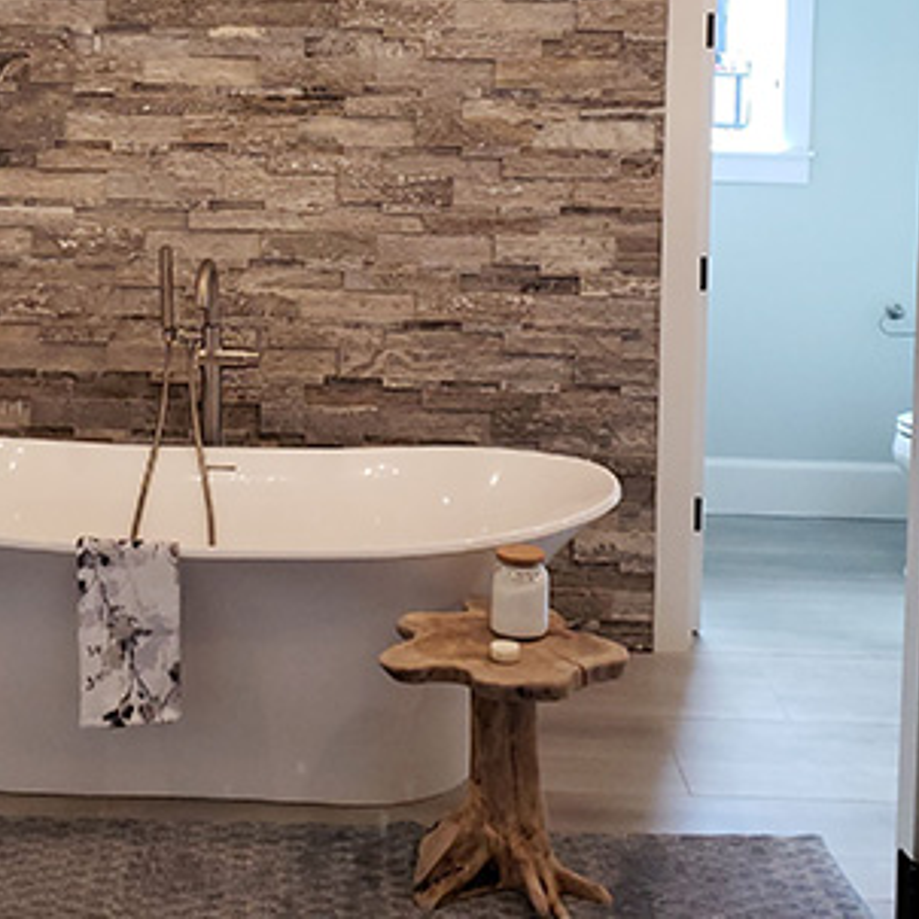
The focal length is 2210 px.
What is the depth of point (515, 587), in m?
3.54
